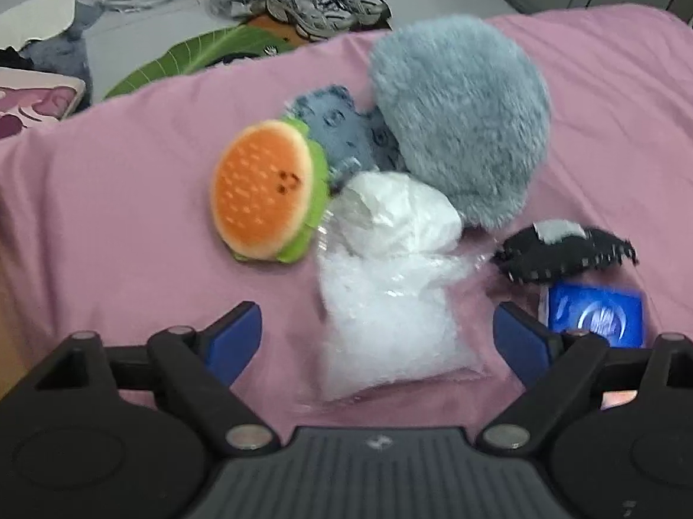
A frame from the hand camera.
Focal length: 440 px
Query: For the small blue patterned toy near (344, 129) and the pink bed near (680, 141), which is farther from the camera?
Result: The pink bed.
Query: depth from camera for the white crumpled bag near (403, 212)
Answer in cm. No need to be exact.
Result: 18 centimetres.
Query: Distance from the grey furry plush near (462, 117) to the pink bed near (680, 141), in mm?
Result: 225 millimetres.
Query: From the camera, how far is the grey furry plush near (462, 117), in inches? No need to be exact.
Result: 7 inches.
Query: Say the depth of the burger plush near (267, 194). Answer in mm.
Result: 171 millimetres.
